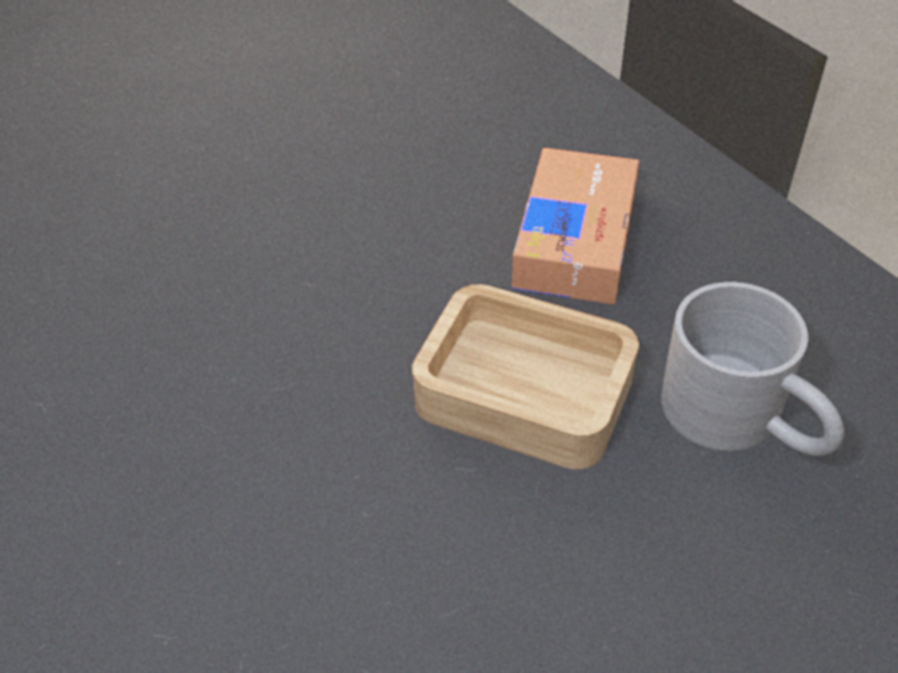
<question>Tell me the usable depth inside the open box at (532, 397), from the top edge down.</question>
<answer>1.0 inches</answer>
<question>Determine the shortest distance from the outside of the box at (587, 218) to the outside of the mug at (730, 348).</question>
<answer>2.6 inches</answer>
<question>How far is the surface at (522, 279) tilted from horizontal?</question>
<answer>90 deg</answer>
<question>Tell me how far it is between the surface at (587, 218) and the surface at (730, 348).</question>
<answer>5.4 inches</answer>
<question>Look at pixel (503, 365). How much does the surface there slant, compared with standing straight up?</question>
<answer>90 deg</answer>
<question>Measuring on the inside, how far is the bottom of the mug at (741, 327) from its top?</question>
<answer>2.4 inches</answer>
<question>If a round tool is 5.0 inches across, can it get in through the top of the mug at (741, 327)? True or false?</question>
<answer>False</answer>
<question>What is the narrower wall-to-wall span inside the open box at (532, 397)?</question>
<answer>3.0 inches</answer>
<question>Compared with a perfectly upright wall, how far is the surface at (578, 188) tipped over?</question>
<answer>90 deg</answer>
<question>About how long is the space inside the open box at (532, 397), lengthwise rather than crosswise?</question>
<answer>4.1 inches</answer>
